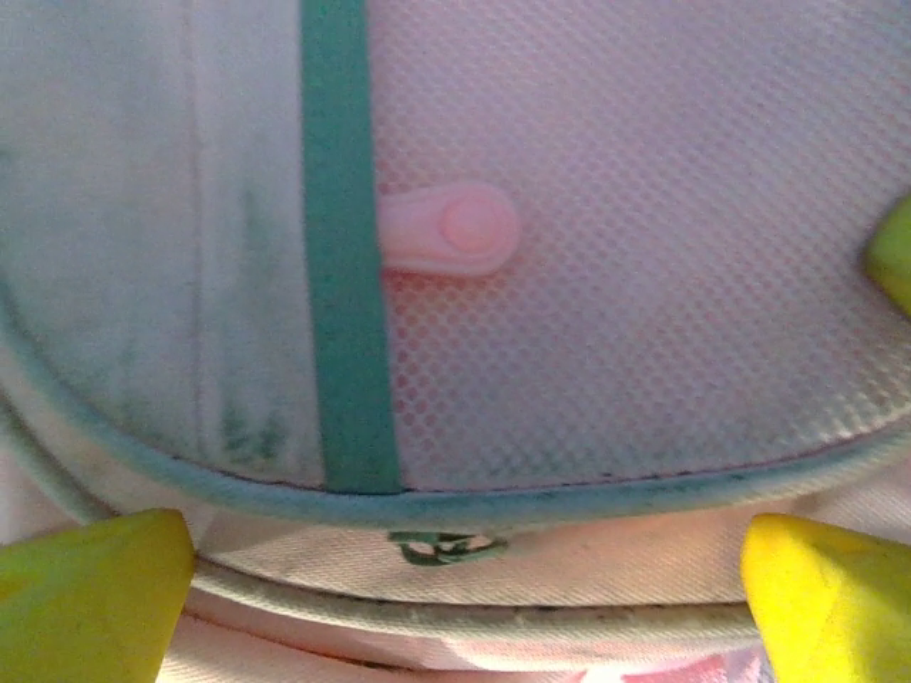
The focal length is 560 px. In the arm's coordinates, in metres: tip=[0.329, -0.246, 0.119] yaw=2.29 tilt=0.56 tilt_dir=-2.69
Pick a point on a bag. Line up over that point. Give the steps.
Bag: at (488, 406)
Where the gripper would land: (462, 543)
Gap right in the image ≈ 0.004 m
Gap up in the image ≈ 0.023 m
Image right, in the arm's axes = (cos(yaw), sin(yaw)) = (cos(2.29), sin(2.29)) = (-0.659, 0.752)
Image up, in the arm's axes = (-sin(yaw), cos(yaw)) = (-0.752, -0.659)
Move = gap right · image right + gap up · image up = 0.004 · (-0.659, 0.752) + 0.023 · (-0.752, -0.659) = (-0.020, -0.012) m
Target = tip + move = (0.329, -0.246) + (-0.020, -0.012) = (0.309, -0.258) m
Distance to move = √((-0.020)² + (-0.012)²) = 0.023 m
Lined up to begin with (within 0.02 m)? 0.023 ≥ 0.02, so no
